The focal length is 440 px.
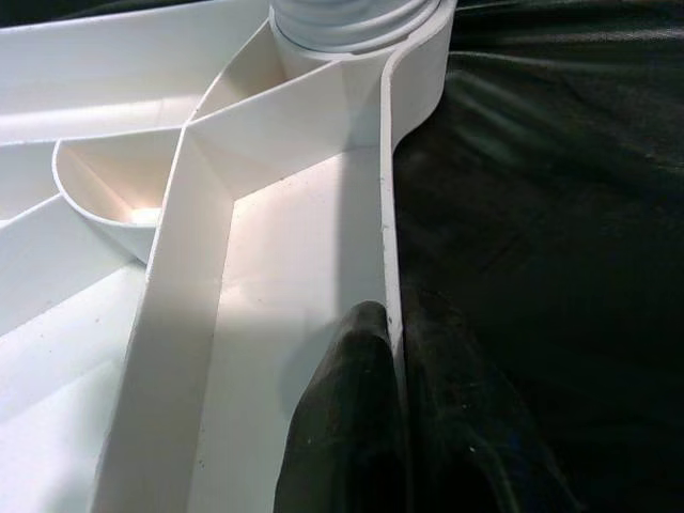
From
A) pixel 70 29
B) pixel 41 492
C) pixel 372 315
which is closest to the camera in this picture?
pixel 372 315

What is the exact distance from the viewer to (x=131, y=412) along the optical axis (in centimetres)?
10.1

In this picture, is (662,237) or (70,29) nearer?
(662,237)

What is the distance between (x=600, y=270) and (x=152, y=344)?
0.426ft

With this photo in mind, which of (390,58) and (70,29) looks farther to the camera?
(70,29)

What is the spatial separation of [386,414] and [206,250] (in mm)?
106

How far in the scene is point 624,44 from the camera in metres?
0.180

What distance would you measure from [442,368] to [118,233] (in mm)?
130

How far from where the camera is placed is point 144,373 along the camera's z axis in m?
0.108

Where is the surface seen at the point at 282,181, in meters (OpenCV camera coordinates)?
(-0.025, -0.030, 0.177)

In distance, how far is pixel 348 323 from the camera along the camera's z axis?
0.081 meters

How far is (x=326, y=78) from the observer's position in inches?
5.94

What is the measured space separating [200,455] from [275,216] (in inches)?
3.38

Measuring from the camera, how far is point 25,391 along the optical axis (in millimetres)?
152

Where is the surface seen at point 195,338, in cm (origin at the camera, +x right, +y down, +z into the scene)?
(-4.6, 2.5, 13.3)

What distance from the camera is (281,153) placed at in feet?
0.554

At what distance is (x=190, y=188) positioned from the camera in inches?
5.91

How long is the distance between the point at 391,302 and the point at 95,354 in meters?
0.123

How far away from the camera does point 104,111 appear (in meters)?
0.241

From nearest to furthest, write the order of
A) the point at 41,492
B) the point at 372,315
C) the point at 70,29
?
the point at 372,315, the point at 41,492, the point at 70,29

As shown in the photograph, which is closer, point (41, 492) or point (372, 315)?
point (372, 315)

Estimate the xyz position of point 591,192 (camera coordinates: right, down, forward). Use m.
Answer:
(0.083, -0.021, 0.145)

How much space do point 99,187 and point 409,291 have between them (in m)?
0.142
